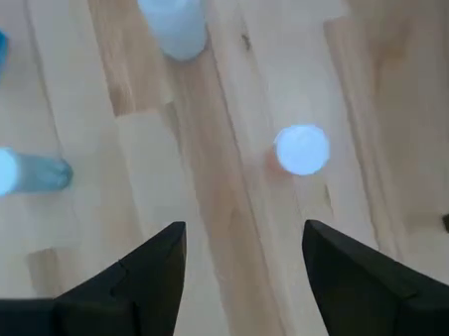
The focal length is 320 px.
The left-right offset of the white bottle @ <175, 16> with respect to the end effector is 1.3 inches left.
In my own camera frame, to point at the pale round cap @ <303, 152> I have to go up.
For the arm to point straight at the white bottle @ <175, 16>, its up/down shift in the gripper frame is 3.1 inches up.
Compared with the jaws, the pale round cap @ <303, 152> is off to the right.
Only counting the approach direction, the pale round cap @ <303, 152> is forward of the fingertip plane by 2.2 inches.
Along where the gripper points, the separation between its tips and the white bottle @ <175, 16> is 3.6 inches.
